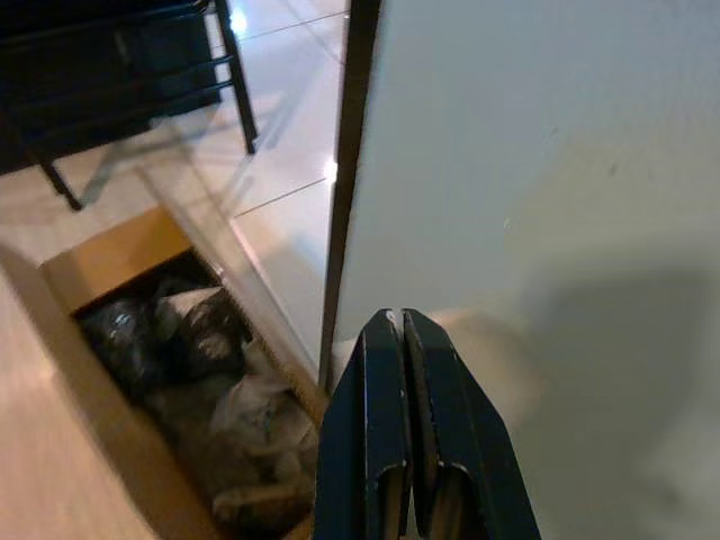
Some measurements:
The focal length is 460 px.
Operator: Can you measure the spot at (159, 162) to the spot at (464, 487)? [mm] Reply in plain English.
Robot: The real-world distance between the spot at (159, 162) and the spot at (464, 487) is approximately 1089 millimetres.
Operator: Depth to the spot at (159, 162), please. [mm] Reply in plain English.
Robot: The distance between the lens and the spot at (159, 162) is 1016 millimetres.
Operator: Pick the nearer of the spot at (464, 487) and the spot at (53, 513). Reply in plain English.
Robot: Looking at the spot at (464, 487) and the spot at (53, 513), what sits nearer the lens is the spot at (464, 487).
